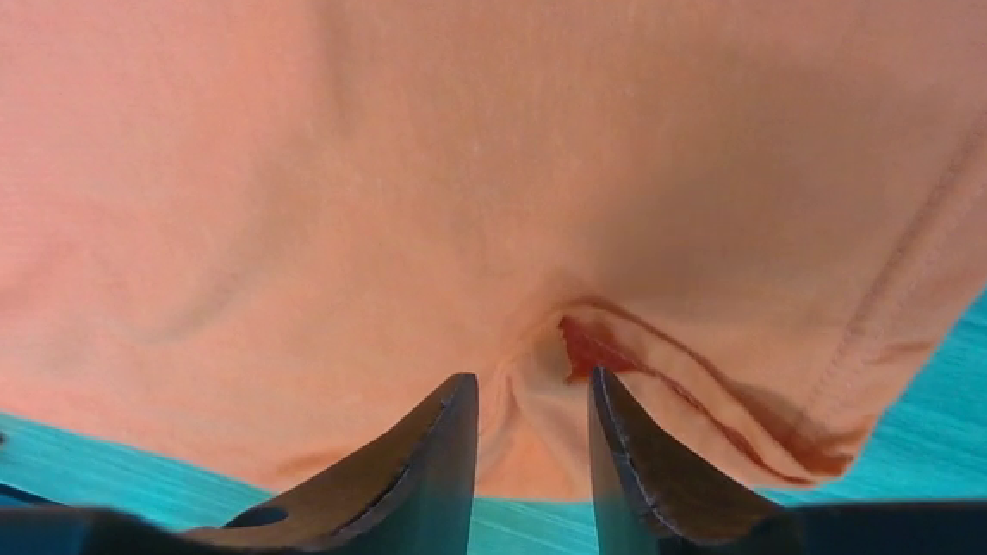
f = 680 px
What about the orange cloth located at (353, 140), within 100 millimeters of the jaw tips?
yes
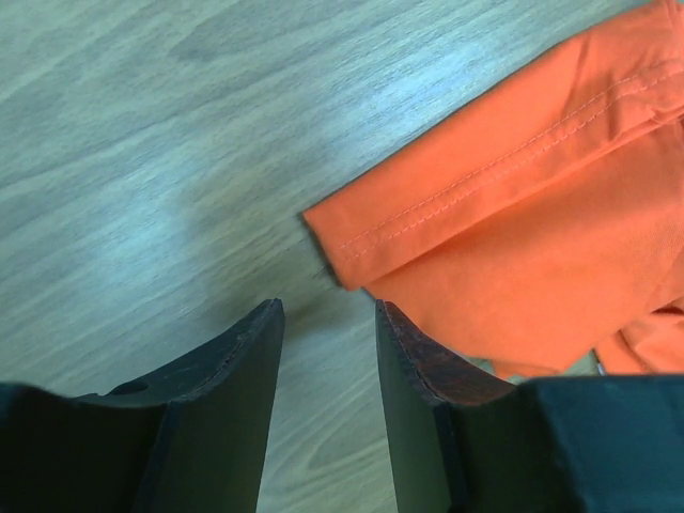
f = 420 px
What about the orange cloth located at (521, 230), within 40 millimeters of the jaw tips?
no
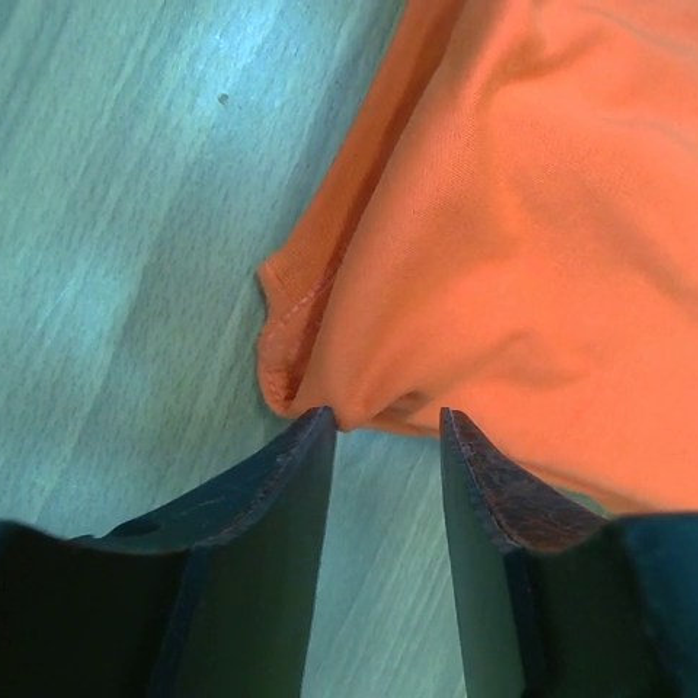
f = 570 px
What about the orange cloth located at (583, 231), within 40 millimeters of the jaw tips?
no
